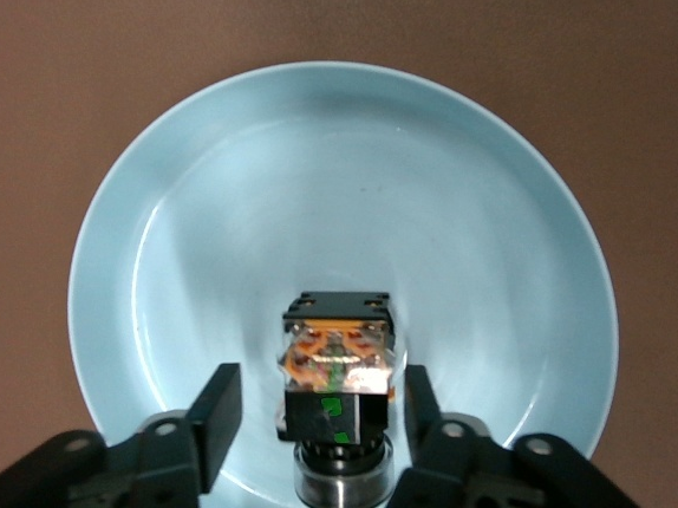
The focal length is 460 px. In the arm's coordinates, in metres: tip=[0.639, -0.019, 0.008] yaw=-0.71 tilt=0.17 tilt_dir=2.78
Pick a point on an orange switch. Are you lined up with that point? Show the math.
Orange switch: pixel (338, 358)
Going straight down, the gripper lands at: (321, 402)
Gap right in the image ≈ 0.010 m
Gap up in the image ≈ 0.026 m
Image right, in the arm's axes = (cos(yaw), sin(yaw)) = (cos(-0.71), sin(-0.71)) = (0.758, -0.652)
Image up, in the arm's axes = (-sin(yaw), cos(yaw)) = (0.652, 0.758)
Move = gap right * image right + gap up * image up = 0.010 * (0.758, -0.652) + 0.026 * (0.652, 0.758) = (0.025, 0.013) m
New position = tip + move = (0.639, -0.019) + (0.025, 0.013) = (0.664, -0.006) m
Length of the move = sqrt(0.025^2 + 0.013^2) = 0.028 m
Lined up (within 0.02 m)? 0.028 >= 0.02, so no
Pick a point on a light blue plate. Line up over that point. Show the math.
Light blue plate: pixel (323, 167)
Going straight down, the gripper lands at: (321, 402)
Gap right in the image ≈ 0.002 m
Gap up in the image ≈ 0.084 m
Image right, in the arm's axes = (cos(yaw), sin(yaw)) = (cos(-0.71), sin(-0.71)) = (0.758, -0.652)
Image up, in the arm's axes = (-sin(yaw), cos(yaw)) = (0.652, 0.758)
Move = gap right * image right + gap up * image up = 0.002 * (0.758, -0.652) + 0.084 * (0.652, 0.758) = (0.056, 0.062) m
New position = tip + move = (0.639, -0.019) + (0.056, 0.062) = (0.695, 0.043) m
Length of the move = sqrt(0.056^2 + 0.062^2) = 0.084 m
Already lined up (within 0.02 m)? 0.084 >= 0.02, so no
